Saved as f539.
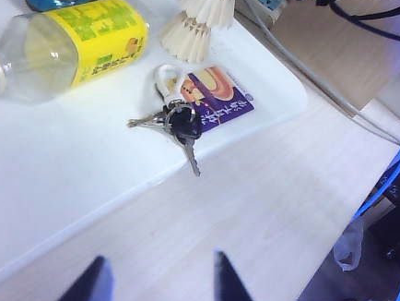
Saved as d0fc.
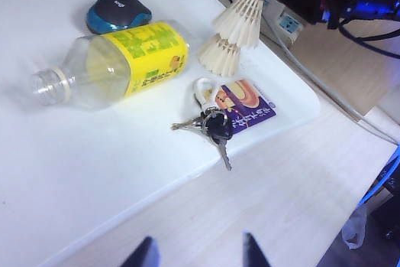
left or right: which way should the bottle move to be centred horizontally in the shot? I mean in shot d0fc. right
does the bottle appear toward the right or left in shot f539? left
